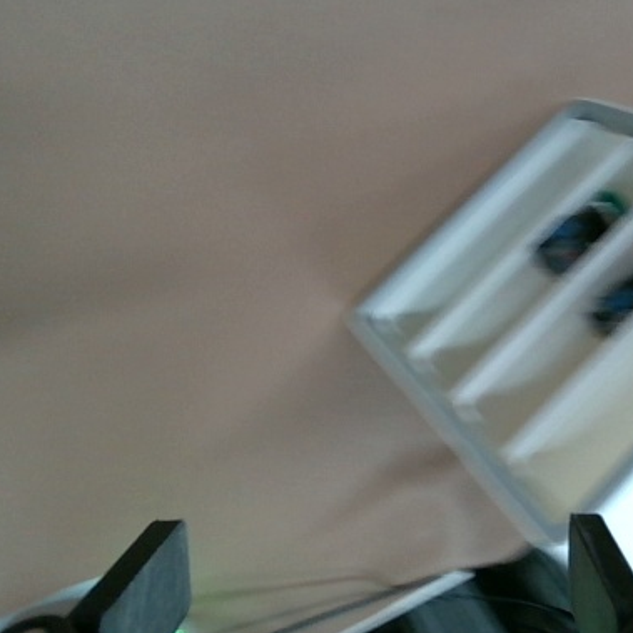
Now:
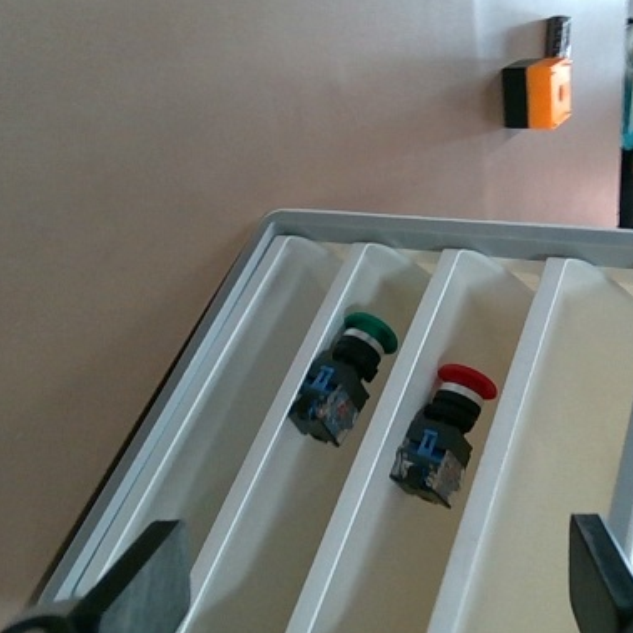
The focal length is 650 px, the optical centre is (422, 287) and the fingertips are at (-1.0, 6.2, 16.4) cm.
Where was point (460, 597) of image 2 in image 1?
[576, 387]
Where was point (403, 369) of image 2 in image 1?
[618, 238]
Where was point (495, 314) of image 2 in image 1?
out of view
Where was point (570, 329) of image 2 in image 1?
out of view
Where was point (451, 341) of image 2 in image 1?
out of view
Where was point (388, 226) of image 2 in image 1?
out of view
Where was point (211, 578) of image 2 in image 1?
[448, 331]
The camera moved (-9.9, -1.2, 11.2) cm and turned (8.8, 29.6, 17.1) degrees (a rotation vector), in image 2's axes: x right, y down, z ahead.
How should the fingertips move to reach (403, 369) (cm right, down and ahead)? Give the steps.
Same point in image 1: (618, 238)
Lens distortion: small
Corrected for the turn = (618, 238) rotated by (-8.8, -29.6, -17.1) degrees = (271, 335)
Shift in x = 271 - 403 = -132 px
Pixels from centre = 271 - 422 = -151 px
Depth = (focal length * move right - pixels from centre * move ahead) / shift = (650 * (-9.9) - (-151) * 11.2) / (-132) = (-6435 - (-1691.2)) / (-132) = -4743.8 / (-132) = 35.9 cm
Right of the camera = (x - centre x) * depth / focal length = (403 - 422) * 35.9 / 650 = -1.0 cm
Down from the camera = (y - centre y) * depth / focal length = (369 - 287) * 35.9 / 650 = 4.5 cm
From the fingertips = (right, down, depth) - fingertips = (-1.0, 4.5, 35.9) - (-1.0, 6.2, 16.4) = (0.0, -1.7, 19.5) cm
Between the fingers? no
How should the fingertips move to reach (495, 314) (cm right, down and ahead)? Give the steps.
Same point in image 1: out of view, so can't triangulate
Depth by eye ≈ 40.3 cm
Right of the camera = (x - centre x) * depth / focal length = (495 - 422) * 40.3 / 650 = 4.5 cm
Down from the camera = (y - centre y) * depth / focal length = (314 - 287) * 40.3 / 650 = 1.7 cm
From the fingertips = (right, down, depth) - fingertips = (4.5, 1.7, 40.3) - (-1.0, 6.2, 16.4) = (5.5, -4.5, 23.9) cm
Between the fingers? no
